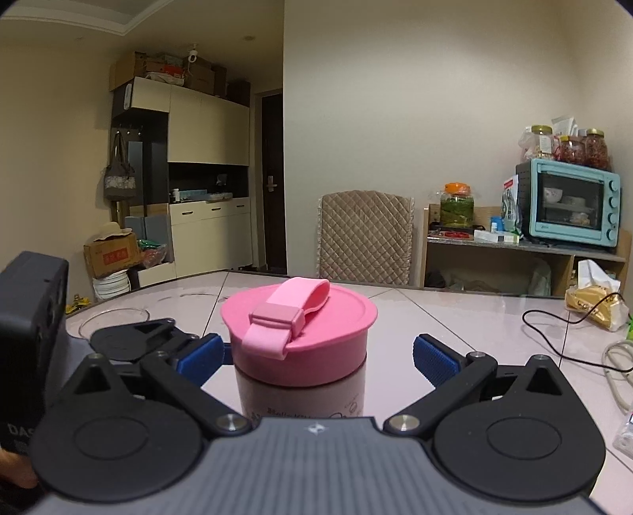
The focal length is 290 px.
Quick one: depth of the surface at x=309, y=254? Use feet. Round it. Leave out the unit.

5

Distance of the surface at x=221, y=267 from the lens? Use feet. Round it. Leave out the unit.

9

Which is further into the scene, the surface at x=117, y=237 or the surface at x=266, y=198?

surface at x=266, y=198

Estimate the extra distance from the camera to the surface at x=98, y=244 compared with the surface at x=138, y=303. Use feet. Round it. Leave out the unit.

4

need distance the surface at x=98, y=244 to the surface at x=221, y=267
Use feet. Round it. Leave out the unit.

4

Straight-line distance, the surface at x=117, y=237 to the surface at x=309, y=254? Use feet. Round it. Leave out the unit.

5

